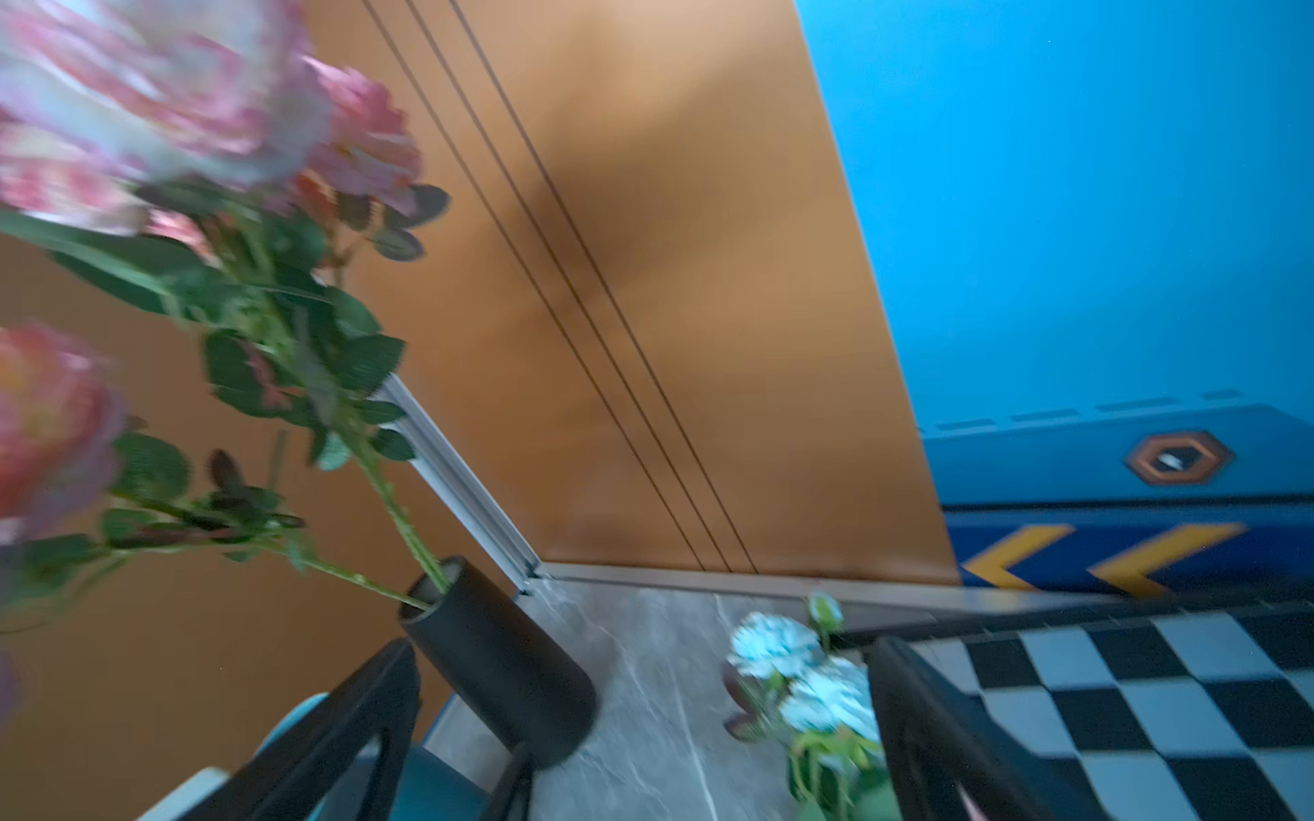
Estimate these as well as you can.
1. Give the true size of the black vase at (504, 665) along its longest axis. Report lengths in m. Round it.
0.22 m.
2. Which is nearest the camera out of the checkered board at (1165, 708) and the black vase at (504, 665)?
The checkered board.
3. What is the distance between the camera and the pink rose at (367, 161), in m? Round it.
0.22 m.
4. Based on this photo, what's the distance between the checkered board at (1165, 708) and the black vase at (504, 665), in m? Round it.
0.45 m.
